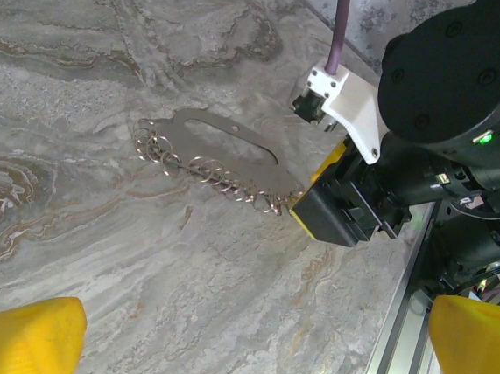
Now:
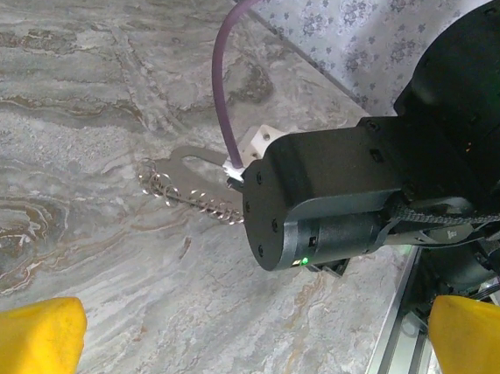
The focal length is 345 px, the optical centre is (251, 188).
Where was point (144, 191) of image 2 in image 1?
[141, 157]
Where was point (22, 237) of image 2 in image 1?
[4, 201]
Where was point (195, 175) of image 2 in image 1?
[198, 140]
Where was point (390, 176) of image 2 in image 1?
moved
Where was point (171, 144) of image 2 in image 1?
[171, 103]
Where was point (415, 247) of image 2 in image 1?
[425, 222]
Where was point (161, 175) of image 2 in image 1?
[160, 138]
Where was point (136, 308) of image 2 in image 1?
[132, 282]
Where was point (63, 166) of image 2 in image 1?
[50, 123]
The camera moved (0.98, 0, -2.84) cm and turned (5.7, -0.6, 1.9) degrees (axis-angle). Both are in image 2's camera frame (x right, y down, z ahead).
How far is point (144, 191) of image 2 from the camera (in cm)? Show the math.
In image 1: (141, 157)
Lens distortion: small
With the camera's turn undone = (141, 157) rotated by (-5.7, 0.6, -1.9) degrees = (145, 195)
Disparity in y = 195 - 191 = 4 px, too small to triangulate
Depth: about 32.1 cm
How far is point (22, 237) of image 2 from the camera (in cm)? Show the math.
In image 1: (4, 201)
Lens distortion: small
With the camera's turn undone = (4, 201) rotated by (-5.7, 0.6, -1.9) degrees = (8, 244)
Disparity in x = 8 - 22 = -14 px
Pixels from centre = 8 - 251 = -243 px
Depth = (focal length * move right - pixels from centre * move ahead) / disparity = (345 * 0.98 - (-243) * (-2.84)) / (-14) = (338.1 - 690.12) / (-14) = -352.02 / (-14) = 25.1 cm
